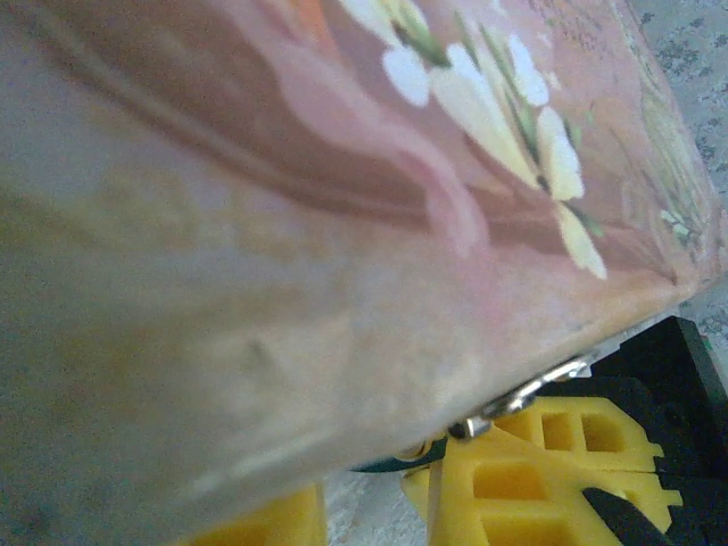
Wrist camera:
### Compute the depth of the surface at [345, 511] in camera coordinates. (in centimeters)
Approx. 17.2 cm

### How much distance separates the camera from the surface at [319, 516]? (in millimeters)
Approx. 60 mm

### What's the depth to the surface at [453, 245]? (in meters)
Approx. 0.063 m

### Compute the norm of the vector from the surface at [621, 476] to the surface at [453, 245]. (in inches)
Approx. 2.9 in

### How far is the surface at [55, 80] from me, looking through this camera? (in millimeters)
Approx. 41 mm

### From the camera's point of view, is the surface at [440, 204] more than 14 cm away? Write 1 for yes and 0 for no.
0

